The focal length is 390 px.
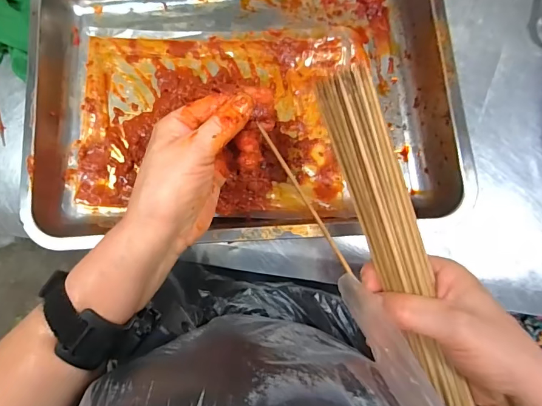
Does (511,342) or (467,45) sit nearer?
(511,342)

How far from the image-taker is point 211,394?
0.19 metres

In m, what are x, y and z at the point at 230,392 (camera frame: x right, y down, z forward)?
(-0.021, 0.089, 0.190)

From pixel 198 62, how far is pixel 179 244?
0.22 m

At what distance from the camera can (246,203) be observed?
36.4 centimetres

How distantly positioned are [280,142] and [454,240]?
0.19 metres

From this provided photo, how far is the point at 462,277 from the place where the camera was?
0.922ft

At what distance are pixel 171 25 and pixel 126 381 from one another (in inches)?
13.59

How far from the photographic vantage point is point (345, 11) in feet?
1.33

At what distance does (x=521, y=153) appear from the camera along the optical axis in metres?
0.40

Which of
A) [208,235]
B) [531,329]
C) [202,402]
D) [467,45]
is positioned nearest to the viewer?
[202,402]

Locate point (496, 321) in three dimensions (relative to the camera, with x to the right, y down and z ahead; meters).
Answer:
(0.132, 0.069, 0.260)

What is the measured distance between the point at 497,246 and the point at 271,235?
21.9 cm

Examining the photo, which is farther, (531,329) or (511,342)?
(531,329)

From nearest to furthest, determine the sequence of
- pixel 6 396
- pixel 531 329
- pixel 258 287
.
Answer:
pixel 6 396 < pixel 258 287 < pixel 531 329

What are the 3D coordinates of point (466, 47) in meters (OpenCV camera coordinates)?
(0.198, -0.162, 0.416)

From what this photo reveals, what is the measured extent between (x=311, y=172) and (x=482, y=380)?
0.664 feet

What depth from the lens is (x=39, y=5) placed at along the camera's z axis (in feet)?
1.13

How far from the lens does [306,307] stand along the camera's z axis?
1.199ft

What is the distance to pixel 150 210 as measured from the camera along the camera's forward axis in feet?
0.76

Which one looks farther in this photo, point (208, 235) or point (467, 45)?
point (467, 45)

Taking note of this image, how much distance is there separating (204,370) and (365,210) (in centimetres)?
14.7

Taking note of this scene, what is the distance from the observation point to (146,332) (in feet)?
0.88
